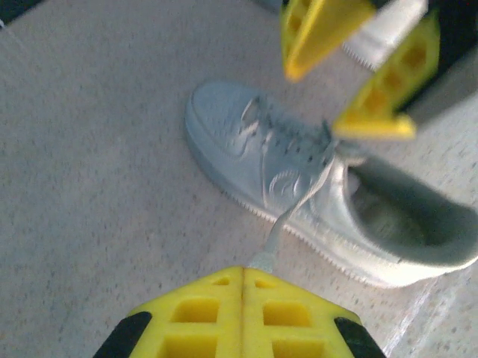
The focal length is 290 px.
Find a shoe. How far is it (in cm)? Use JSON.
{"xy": [392, 233], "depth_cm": 25.7}
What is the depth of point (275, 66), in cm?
37.3
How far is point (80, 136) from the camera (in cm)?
35.1
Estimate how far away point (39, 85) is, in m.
0.38
